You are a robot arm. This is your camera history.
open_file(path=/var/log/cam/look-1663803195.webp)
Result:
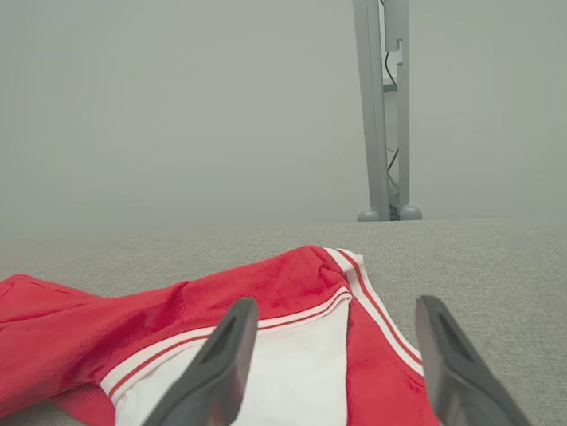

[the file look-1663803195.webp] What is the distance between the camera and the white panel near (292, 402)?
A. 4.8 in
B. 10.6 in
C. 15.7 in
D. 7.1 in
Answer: D. 7.1 in
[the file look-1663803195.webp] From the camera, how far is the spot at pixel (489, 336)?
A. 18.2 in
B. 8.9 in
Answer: B. 8.9 in
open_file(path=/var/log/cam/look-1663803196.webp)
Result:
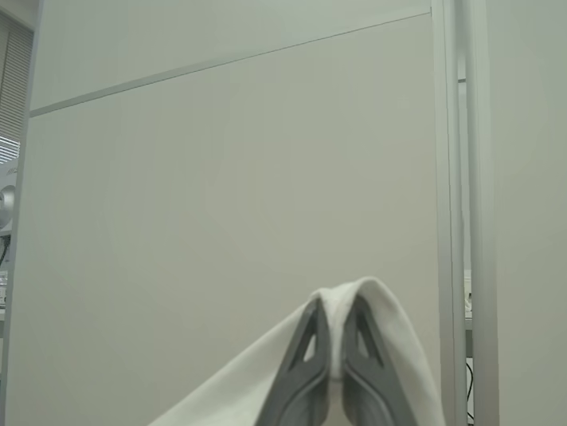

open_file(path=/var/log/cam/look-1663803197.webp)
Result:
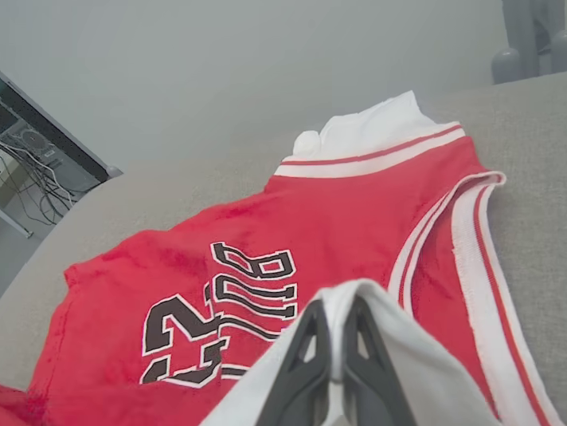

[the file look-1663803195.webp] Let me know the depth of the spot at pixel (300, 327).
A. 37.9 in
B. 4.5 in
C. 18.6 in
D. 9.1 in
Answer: D. 9.1 in
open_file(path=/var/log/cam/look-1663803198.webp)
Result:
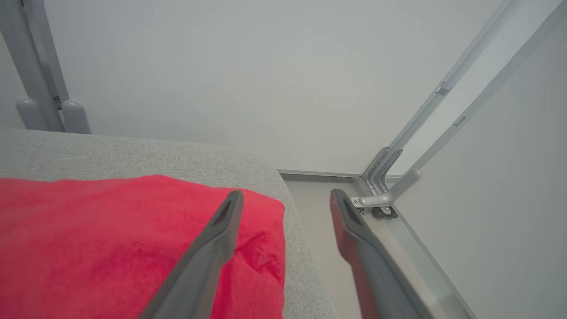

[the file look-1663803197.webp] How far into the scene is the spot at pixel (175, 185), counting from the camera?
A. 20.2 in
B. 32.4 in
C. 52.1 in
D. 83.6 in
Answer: A. 20.2 in
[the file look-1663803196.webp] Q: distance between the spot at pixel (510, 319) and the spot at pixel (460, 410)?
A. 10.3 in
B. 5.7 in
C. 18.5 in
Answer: B. 5.7 in
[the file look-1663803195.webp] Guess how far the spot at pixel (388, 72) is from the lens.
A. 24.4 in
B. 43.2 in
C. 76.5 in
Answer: A. 24.4 in
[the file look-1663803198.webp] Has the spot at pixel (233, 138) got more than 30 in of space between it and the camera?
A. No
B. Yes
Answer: A. No
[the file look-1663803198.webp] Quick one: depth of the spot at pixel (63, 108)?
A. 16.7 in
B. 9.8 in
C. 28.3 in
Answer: A. 16.7 in
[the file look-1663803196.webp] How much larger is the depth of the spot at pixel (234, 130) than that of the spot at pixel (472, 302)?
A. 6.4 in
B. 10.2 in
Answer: B. 10.2 in
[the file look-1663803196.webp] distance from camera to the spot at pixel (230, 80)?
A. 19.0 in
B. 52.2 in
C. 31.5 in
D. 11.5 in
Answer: C. 31.5 in
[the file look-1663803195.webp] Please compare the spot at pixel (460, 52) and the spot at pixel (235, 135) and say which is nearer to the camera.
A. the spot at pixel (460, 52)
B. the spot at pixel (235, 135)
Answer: A. the spot at pixel (460, 52)
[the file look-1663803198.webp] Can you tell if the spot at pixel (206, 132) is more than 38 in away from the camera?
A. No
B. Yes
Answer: A. No
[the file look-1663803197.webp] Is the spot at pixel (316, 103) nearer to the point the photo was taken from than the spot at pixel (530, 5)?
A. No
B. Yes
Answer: A. No
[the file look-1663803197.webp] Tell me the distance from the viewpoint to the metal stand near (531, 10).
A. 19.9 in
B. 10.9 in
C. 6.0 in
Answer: A. 19.9 in
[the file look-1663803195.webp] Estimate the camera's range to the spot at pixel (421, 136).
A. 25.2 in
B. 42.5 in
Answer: A. 25.2 in
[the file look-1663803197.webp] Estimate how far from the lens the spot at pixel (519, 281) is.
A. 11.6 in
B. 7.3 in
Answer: B. 7.3 in
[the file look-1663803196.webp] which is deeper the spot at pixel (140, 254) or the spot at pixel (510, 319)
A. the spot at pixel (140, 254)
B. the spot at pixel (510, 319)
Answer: A. the spot at pixel (140, 254)
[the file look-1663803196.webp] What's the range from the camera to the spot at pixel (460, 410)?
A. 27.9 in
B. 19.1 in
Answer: B. 19.1 in
